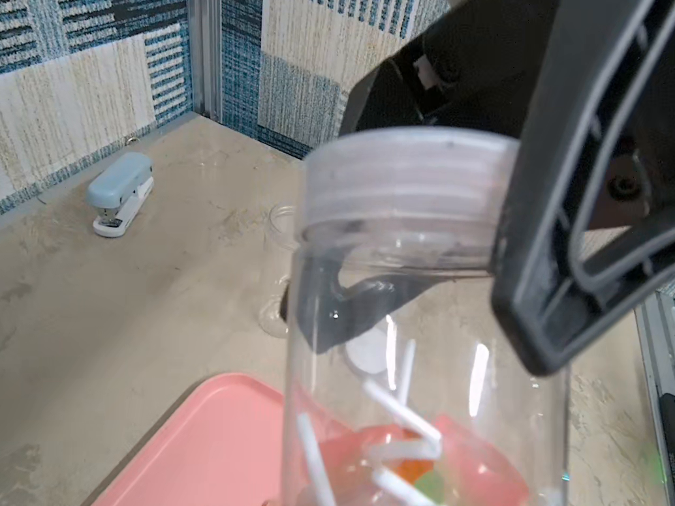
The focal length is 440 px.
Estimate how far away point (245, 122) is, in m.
0.72
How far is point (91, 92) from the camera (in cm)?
51.9
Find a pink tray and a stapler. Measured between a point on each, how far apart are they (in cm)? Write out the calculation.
Pink tray: at (206, 466), depth ≈ 33.3 cm
Stapler: at (119, 192), depth ≈ 44.5 cm
Gap across the image ≈ 25.9 cm
Depth gap = 44.5 − 33.3 = 11.2 cm
Distance = √(gap across the image² + depth gap²) = √(25.9² + 11.2²) = 28.2 cm
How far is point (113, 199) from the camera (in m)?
0.44
